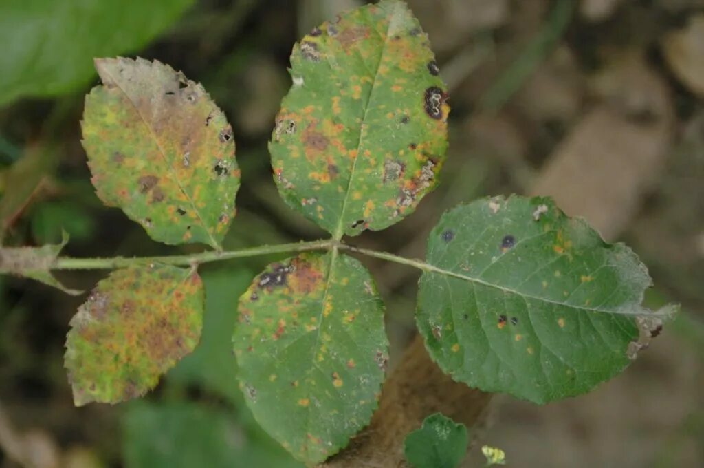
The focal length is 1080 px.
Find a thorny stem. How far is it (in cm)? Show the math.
Pixel: (229, 256)
Opposite edges: (51, 267), (434, 267)
Size in the image = 434 - 51 = 383 px
Actual size ~ 6.3 cm
Depth = focal length * actual size / size in the image = 1080 * 6.3 / 383 = 17.8 cm
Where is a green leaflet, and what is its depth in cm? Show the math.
Pixel: (529, 300)
Opposite edges: (427, 260), (636, 334)
Size in the image = sqrt((636 - 427)**2 + (334 - 260)**2) = 222 px
Actual size ~ 3.6 cm
Depth = focal length * actual size / size in the image = 1080 * 3.6 / 222 = 17.5 cm
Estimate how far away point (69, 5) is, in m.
0.207
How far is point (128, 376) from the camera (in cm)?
17.3
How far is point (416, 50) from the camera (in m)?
0.174
